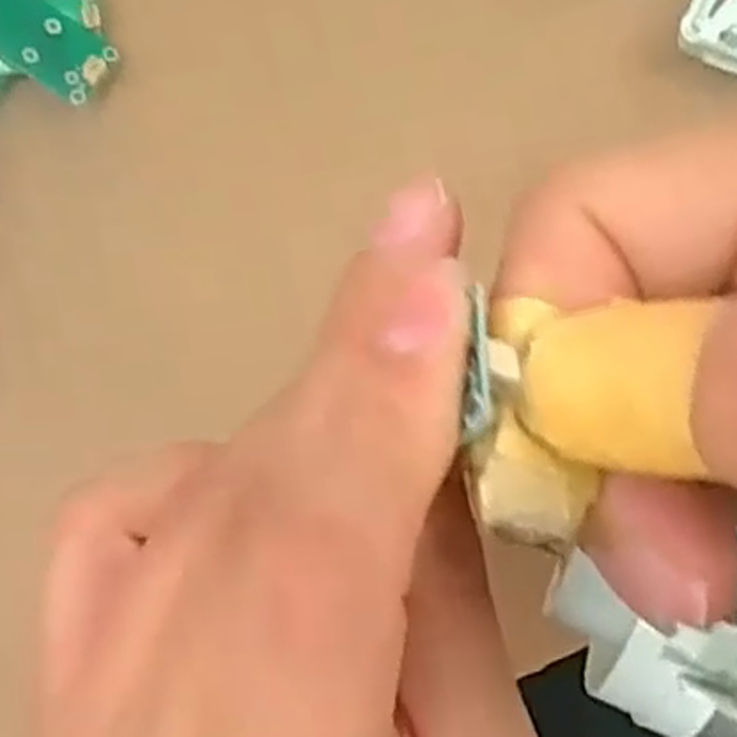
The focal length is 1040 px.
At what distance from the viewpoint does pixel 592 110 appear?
24.9 centimetres

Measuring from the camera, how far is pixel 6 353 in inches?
10.09

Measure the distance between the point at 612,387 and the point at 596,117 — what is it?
0.490ft

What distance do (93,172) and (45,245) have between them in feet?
0.072

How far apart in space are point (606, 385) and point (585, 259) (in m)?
0.018

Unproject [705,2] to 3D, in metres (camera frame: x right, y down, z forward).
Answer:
(0.077, -0.084, 0.244)

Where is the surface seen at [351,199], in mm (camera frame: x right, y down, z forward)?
(-4, -41, 253)

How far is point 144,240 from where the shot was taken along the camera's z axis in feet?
0.843

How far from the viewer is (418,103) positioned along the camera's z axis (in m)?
0.257

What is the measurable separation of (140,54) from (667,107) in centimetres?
12.9

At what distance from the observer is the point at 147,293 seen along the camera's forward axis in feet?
0.840

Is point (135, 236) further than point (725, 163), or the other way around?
point (135, 236)

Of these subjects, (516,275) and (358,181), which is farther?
(358,181)

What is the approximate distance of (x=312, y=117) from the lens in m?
0.260

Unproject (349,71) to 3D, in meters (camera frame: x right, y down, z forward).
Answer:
(-0.005, -0.074, 0.261)

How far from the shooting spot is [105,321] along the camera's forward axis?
0.256 metres

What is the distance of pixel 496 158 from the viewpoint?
0.251 metres

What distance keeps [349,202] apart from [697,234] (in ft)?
0.462

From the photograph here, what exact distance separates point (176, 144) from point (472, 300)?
156mm

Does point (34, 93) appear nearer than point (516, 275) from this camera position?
No

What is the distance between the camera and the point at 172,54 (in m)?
0.262
